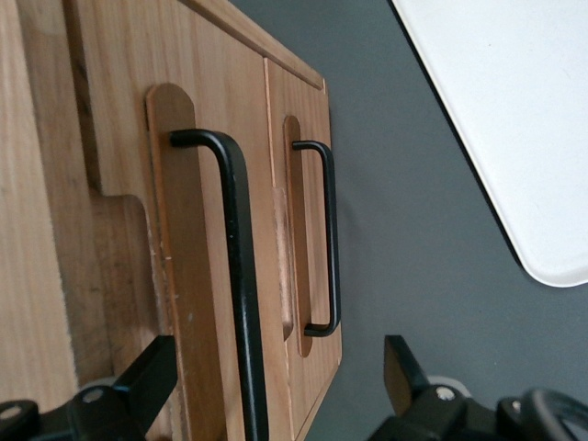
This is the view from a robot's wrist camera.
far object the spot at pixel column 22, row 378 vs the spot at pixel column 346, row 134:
the spot at pixel column 346, row 134
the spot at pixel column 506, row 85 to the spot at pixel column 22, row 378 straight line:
41.6 cm
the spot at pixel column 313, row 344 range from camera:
33.7 cm
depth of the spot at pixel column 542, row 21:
32.5 cm
